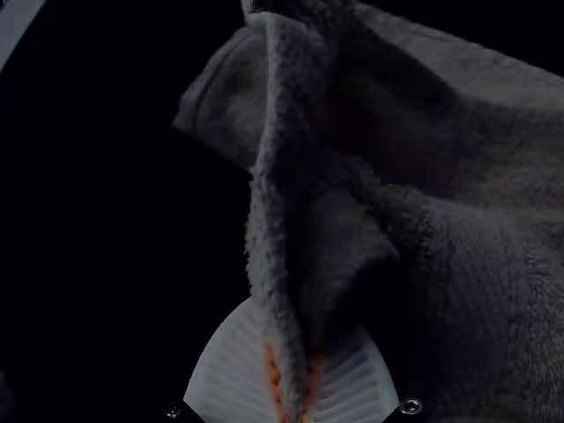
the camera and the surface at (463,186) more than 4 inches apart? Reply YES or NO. YES.
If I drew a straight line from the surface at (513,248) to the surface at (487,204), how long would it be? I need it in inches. 1.0 inches.
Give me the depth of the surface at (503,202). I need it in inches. 7.1 inches.
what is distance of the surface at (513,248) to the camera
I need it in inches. 6.6 inches.
